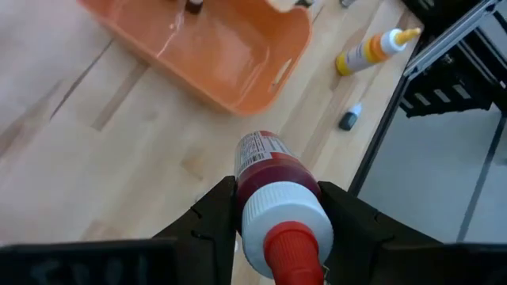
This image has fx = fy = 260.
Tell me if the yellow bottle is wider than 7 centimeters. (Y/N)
N
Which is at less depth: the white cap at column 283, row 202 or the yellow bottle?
the white cap
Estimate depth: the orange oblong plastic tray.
around 32.2 centimeters
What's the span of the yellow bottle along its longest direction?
around 11.2 centimeters
